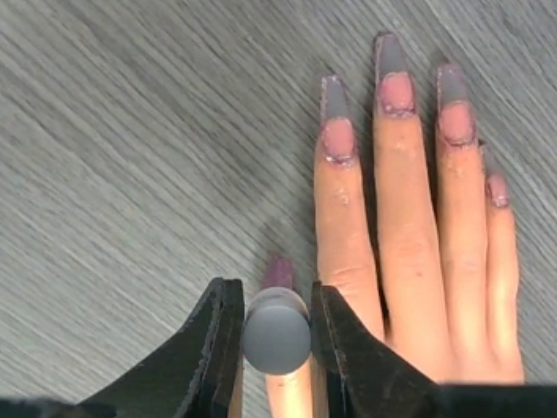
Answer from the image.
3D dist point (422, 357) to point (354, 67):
3.5 inches.
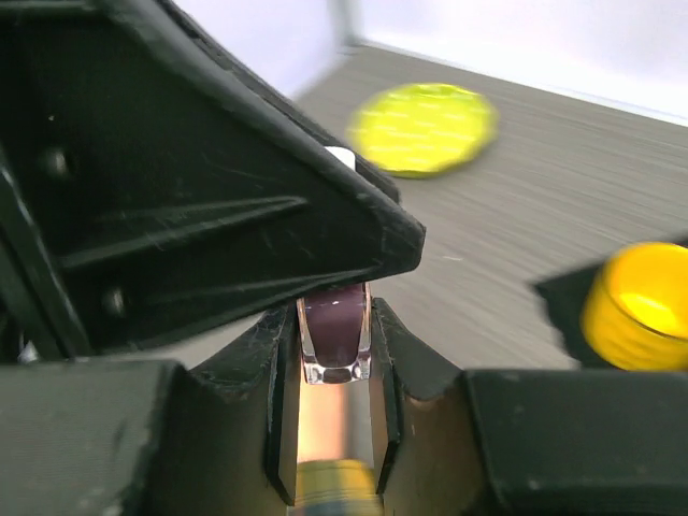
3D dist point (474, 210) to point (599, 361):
8.6 inches.
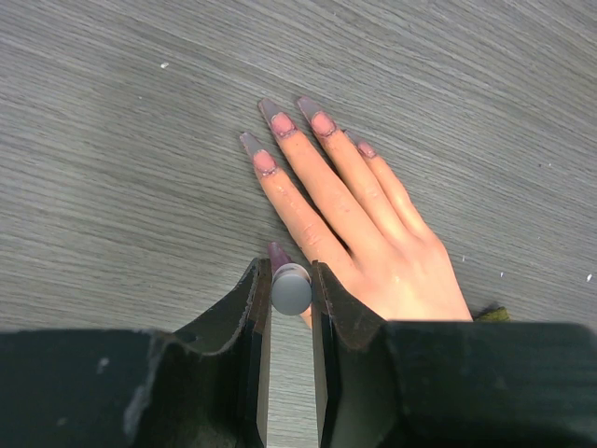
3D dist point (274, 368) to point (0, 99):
7.3 inches.
